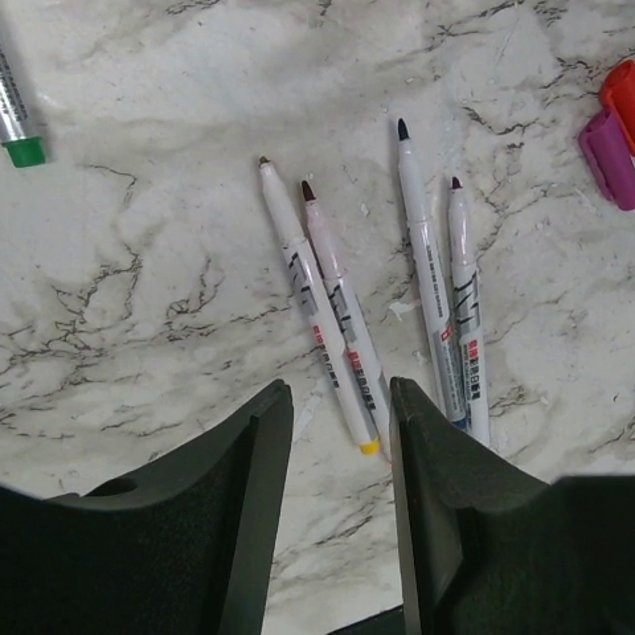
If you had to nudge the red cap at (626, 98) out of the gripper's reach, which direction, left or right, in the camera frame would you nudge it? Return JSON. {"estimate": "right"}
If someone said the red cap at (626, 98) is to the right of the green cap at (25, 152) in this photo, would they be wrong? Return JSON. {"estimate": "no"}
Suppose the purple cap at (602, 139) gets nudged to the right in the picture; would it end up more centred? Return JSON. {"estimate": "no"}
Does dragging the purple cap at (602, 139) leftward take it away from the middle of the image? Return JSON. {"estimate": "no"}
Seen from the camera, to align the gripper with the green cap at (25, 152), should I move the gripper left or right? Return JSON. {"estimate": "left"}
